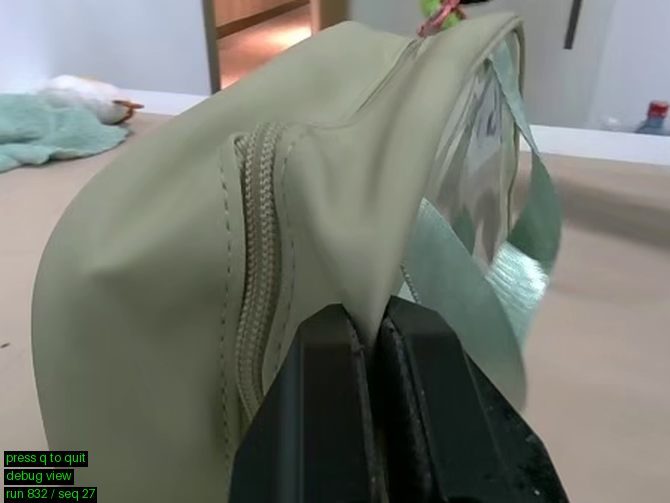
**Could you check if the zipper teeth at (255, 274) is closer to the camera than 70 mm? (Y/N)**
N.

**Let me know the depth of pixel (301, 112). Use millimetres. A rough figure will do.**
Around 128 mm.

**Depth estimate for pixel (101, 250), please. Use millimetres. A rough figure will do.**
Around 107 mm.

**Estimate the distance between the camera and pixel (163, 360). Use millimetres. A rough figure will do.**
Around 111 mm.

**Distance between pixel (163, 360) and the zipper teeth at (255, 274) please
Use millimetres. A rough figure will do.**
Around 25 mm.

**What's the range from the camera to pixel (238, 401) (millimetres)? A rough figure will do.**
Around 114 mm.

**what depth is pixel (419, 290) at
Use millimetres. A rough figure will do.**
Around 118 mm.

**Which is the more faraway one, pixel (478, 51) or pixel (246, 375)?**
Pixel (478, 51).

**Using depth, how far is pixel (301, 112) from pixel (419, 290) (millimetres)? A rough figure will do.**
Around 46 mm.

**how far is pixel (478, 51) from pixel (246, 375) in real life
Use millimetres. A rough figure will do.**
Around 98 mm.

